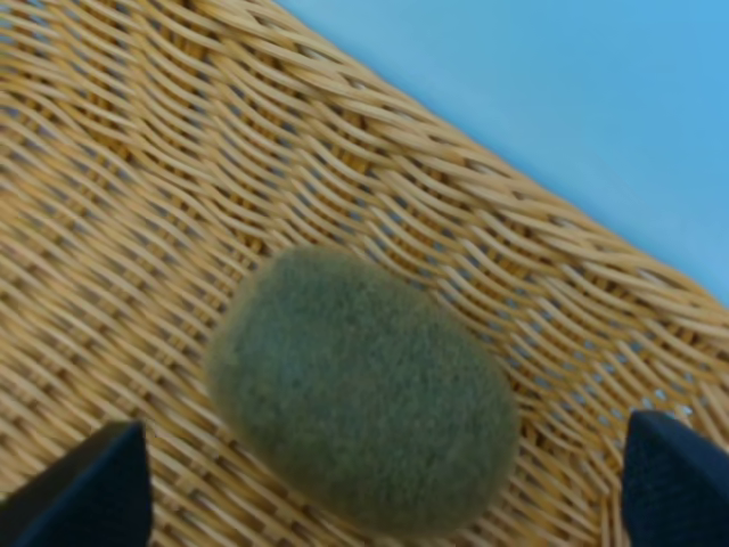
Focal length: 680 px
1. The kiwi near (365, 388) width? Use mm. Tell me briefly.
From the image, the width of the kiwi near (365, 388) is estimated at 74 mm.
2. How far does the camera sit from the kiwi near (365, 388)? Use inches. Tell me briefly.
The kiwi near (365, 388) lies at roughly 6 in from the camera.
